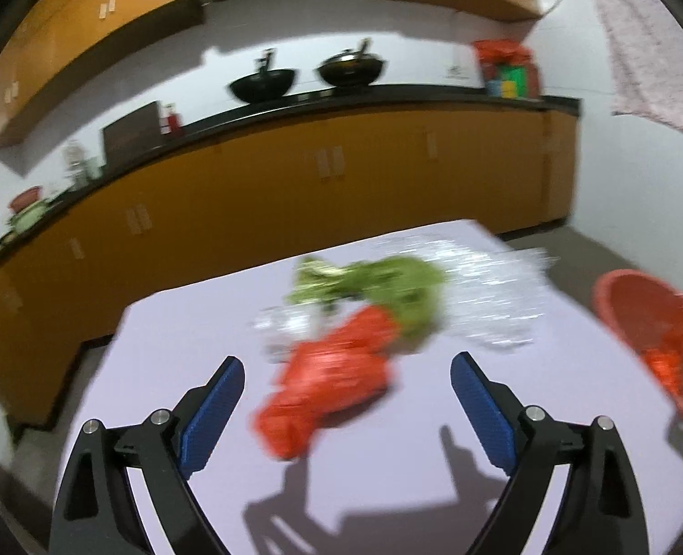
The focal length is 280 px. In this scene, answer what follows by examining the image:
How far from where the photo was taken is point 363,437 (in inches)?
7.09

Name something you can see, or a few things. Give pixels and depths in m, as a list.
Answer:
- light green bag [386, 285]: 0.260 m
- white table [395, 494]: 0.138 m
- crumpled red plastic bag [331, 376]: 0.180 m

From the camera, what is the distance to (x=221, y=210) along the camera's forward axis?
962mm

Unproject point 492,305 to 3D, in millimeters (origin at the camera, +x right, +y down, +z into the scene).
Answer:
(160, 30, 264)

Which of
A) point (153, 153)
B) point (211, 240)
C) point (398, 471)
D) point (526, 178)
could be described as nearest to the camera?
point (398, 471)

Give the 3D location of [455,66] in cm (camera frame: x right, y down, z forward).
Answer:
(70.8, -134.2, 128.6)

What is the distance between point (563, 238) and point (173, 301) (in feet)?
6.031

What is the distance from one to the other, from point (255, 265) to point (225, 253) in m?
0.135

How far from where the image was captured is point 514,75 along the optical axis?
44.88 inches

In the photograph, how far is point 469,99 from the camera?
0.905 meters

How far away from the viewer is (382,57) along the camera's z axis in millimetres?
1218

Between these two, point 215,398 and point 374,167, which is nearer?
point 215,398

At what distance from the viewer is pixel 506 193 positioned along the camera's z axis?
1175mm

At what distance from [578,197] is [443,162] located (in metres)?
1.084

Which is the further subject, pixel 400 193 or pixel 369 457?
pixel 400 193

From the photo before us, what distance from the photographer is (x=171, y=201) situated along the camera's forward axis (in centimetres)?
89.3

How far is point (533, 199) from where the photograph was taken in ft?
4.014

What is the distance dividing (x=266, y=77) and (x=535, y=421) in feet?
3.943
